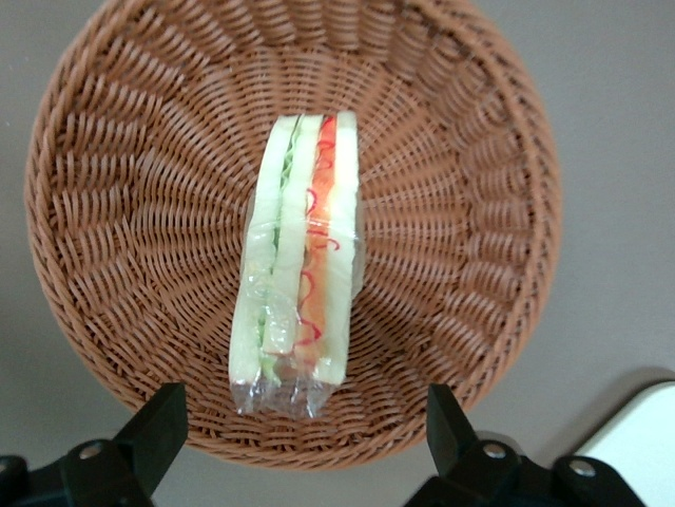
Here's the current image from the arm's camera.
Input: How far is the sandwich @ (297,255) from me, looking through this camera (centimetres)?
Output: 17.7 centimetres.
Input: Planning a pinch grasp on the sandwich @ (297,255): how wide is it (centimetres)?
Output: 5.5 centimetres.
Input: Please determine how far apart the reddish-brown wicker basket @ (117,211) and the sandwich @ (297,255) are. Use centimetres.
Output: 15.5 centimetres.
